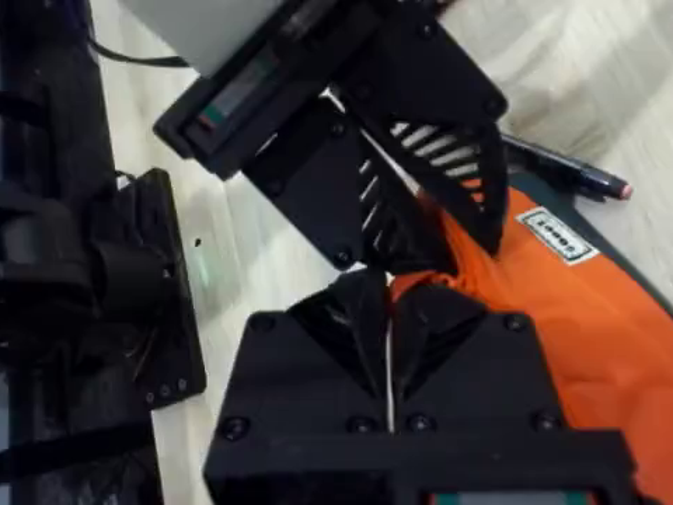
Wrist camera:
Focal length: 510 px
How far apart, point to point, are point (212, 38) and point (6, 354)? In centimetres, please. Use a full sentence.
A straight line from point (212, 38) to point (6, 354) would be 162.1 cm long.
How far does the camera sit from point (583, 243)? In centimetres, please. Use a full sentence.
The distance from the camera to point (583, 243) is 22.1 cm.
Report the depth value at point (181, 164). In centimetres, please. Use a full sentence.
The distance from the camera to point (181, 164) is 46.8 cm.
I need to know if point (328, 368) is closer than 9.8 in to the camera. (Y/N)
Y.
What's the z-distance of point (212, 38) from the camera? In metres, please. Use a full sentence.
Measured from the camera, point (212, 38) is 0.147 m away.
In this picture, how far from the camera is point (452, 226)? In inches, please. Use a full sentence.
The depth of point (452, 226) is 8.3 in.
